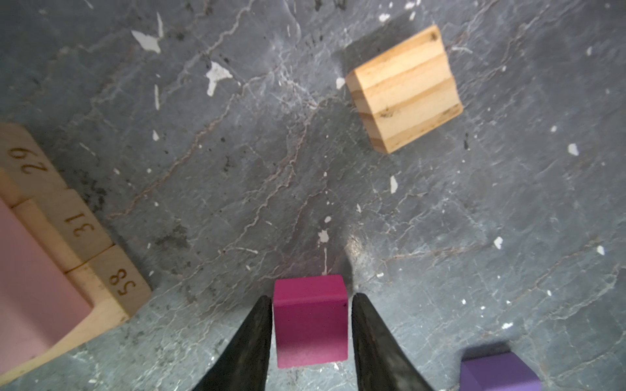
Q1. What's the spatial distance between the purple cube seen at (500, 372) and the tan cube seen at (403, 86)?
A1. roughly 14.1 centimeters

Q2. Could a parallel gripper set to 1.2 centimeters close around the pink block seen at (311, 299)? Answer yes or no.
A2. no

Q3. Hey, which is nearer the camera, the pink block seen at (311, 299) or the purple cube seen at (500, 372)?
A3. the pink block

Q4. Camera-to-tan cube seen at (403, 86) range?
A4. roughly 7.3 centimeters

